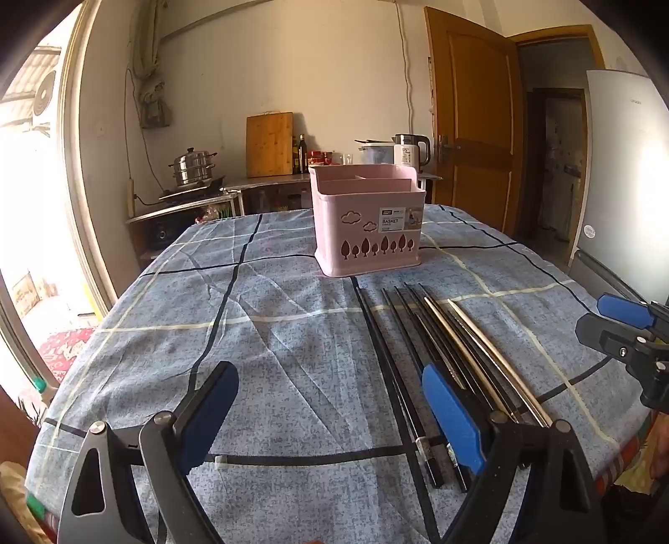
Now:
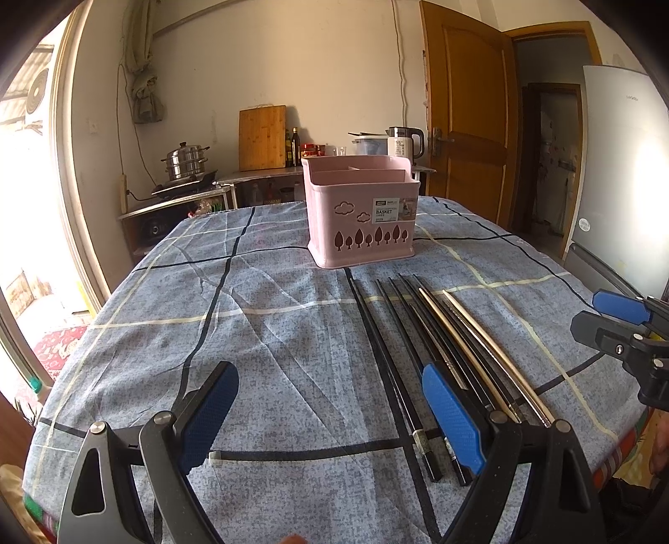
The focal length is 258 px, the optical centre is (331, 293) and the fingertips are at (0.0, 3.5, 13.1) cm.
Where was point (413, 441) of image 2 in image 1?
[416, 448]
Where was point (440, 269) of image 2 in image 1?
[445, 278]
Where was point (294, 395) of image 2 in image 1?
[300, 402]
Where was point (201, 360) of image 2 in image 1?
[208, 366]
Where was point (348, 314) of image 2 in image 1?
[354, 323]
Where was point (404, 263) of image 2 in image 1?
[409, 272]
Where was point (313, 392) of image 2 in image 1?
[319, 399]
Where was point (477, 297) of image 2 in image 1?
[482, 306]
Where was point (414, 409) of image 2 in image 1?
[418, 417]
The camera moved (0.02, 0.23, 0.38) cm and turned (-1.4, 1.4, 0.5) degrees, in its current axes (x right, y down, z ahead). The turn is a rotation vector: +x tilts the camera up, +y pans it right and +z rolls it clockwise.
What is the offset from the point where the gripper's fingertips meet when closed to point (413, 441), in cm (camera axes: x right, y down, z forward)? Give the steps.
Match in image 1: (416, 448)
Lens distortion: too large to triangulate
Estimated depth ≈ 14.1 cm
Right of the camera ≈ 5.3 cm
Down from the camera ≈ 9.6 cm
From the fingertips = (right, down, depth) − fingertips = (5.3, 9.6, 14.1) − (0.0, 3.5, 13.1) = (5.3, 6.1, 1.0) cm
Between the fingers? no
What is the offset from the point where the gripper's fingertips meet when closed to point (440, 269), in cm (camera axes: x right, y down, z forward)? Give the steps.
Match in image 1: (445, 278)
Lens distortion: small
Without the rotation = (445, 278) rotated by (1.4, -1.4, -0.5) degrees = (438, 271)
Disparity in x = 438 − 440 = -2 px, too small to triangulate
Estimated depth ≈ 32.3 cm
Right of the camera ≈ 14.5 cm
Down from the camera ≈ -3.1 cm
From the fingertips = (right, down, depth) − fingertips = (14.5, -3.1, 32.3) − (0.0, 3.5, 13.1) = (14.5, -6.6, 19.2) cm
Between the fingers? no
